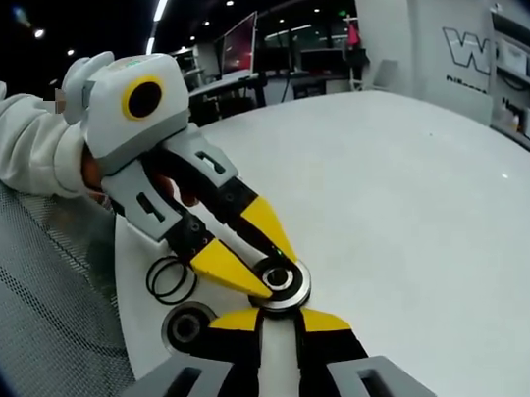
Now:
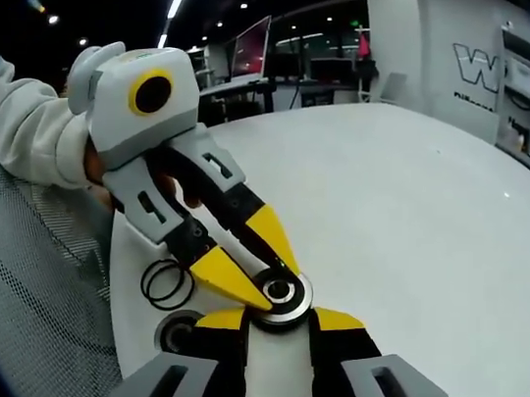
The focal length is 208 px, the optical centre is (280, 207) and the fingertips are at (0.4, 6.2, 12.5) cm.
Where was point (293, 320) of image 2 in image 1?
[292, 306]
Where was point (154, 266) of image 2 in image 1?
[158, 263]
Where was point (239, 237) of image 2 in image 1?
[236, 230]
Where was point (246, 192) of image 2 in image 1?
[240, 186]
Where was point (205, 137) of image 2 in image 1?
[197, 136]
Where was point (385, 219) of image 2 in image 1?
[378, 204]
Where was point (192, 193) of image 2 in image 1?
[188, 191]
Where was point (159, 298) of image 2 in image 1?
[164, 294]
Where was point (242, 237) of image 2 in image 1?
[239, 229]
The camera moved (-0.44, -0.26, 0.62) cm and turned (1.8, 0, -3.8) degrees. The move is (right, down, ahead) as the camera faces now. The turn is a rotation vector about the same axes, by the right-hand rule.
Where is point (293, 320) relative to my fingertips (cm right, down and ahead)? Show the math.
In image 1: (292, 306)
Lens distortion: too large to triangulate
Depth ≈ 10.9 cm
Right of the camera ≈ 0.7 cm
Down from the camera ≈ 6.6 cm
Offset = (right, down, depth) - fingertips = (0.7, 6.6, 10.9) - (0.4, 6.2, 12.5) = (0.3, 0.4, -1.6) cm
Is that point where the fingertips would close? yes
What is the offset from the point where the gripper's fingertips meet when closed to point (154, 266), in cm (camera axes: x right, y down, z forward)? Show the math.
In image 1: (158, 263)
Lens distortion: too large to triangulate
Depth ≈ 15.8 cm
Right of the camera ≈ -11.4 cm
Down from the camera ≈ 5.3 cm
Offset = (right, down, depth) - fingertips = (-11.4, 5.3, 15.8) - (0.4, 6.2, 12.5) = (-11.8, -0.9, 3.3) cm
Is that point where the fingertips would close? no
